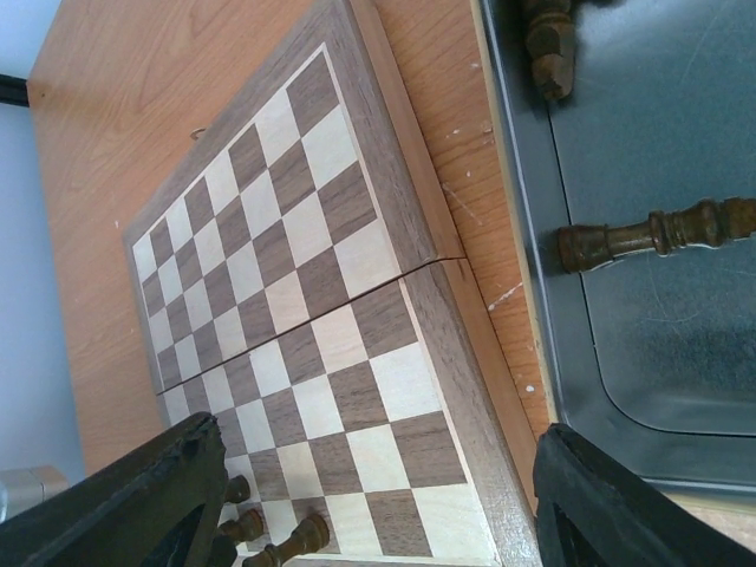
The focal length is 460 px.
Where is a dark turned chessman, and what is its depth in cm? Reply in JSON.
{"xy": [712, 223], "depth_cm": 13.1}
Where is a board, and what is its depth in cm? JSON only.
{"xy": [358, 418], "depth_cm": 22.1}
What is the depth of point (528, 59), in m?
0.162
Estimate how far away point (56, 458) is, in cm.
59.0
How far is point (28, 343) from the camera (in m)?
0.604
